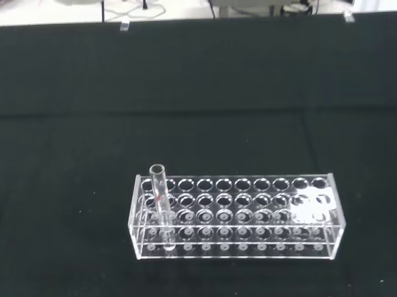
[request] Please tell me the depth of the rack at [254, 244] as seen from the camera.
[reply] 21.9 inches
[request] How wide does the rack at [254, 244] measure?
[reply] 4.0 inches
[request] Longest side of the rack at [254, 244] — how long?
[reply] 9.7 inches
[request] In the actual world, the rack at [254, 244] is how far from the tube at [160, 208]?
[reply] 5.6 inches
